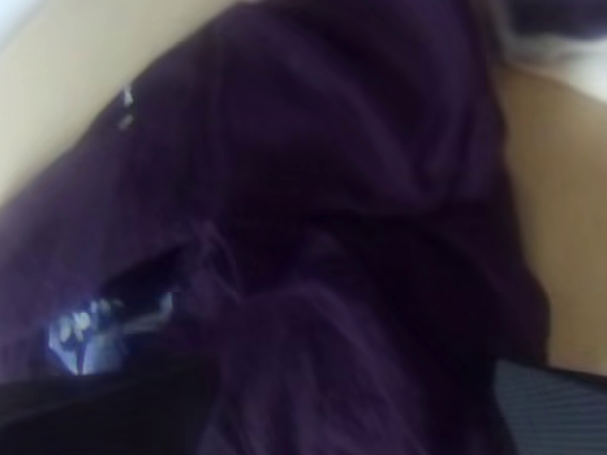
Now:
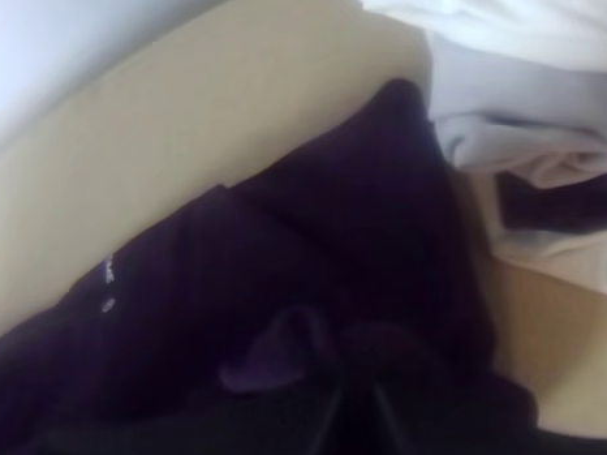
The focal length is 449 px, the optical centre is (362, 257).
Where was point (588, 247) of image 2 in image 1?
[596, 53]
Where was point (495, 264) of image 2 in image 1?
[507, 71]
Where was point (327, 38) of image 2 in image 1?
out of view
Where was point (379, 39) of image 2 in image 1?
out of view
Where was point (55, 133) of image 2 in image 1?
out of view
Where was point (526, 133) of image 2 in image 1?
out of view
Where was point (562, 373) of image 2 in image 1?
[573, 182]
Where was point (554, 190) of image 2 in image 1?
out of view
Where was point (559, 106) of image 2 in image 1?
out of view
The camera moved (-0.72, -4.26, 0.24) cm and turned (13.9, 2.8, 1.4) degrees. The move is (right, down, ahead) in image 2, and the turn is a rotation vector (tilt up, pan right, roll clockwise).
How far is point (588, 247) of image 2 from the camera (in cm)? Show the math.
Match in image 1: (596, 53)
Lens distortion: too large to triangulate
Depth ≈ 17.6 cm
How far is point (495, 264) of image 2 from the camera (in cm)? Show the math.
Match in image 1: (507, 71)
Lens distortion: too large to triangulate
Depth ≈ 20.1 cm
